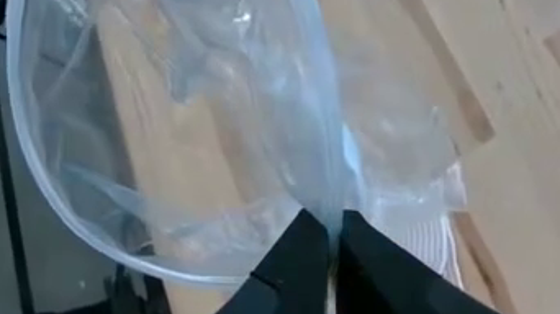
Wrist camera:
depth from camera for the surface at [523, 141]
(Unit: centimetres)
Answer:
28.1 centimetres
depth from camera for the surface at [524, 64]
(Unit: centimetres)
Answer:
28.5 centimetres
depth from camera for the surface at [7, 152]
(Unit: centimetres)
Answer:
203.5 centimetres
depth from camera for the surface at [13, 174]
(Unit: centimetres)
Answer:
198.4 centimetres
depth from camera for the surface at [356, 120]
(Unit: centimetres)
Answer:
34.0 centimetres
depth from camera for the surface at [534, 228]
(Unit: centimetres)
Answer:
27.4 centimetres
